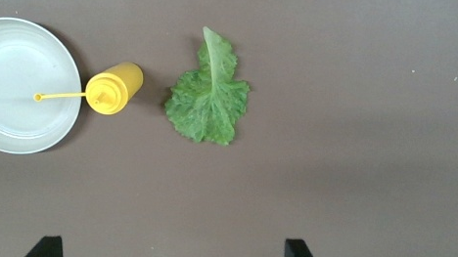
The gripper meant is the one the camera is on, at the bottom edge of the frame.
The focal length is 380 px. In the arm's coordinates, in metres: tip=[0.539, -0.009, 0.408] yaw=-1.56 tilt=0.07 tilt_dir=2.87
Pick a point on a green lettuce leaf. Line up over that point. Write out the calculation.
Green lettuce leaf: at (205, 107)
Spot straight below the gripper: (197, 102)
Offset right in the picture ≈ 0.012 m
Offset up in the picture ≈ -0.009 m
Picture right, in the arm's axes = (cos(yaw), sin(yaw)) = (cos(-1.56), sin(-1.56)) = (0.011, -1.000)
Picture up, in the arm's axes = (-sin(yaw), cos(yaw)) = (1.000, 0.011)
Move = offset right * picture right + offset up * picture up = 0.012 * (0.011, -1.000) + (-0.009) * (1.000, 0.011) = (-0.009, -0.012) m
Target = tip + move = (0.539, -0.009) + (-0.009, -0.012) = (0.530, -0.021) m
Length of the move = sqrt((-0.009)^2 + (-0.012)^2) = 0.015 m
Lined up already (within 0.02 m)? 0.015 < 0.02, so yes
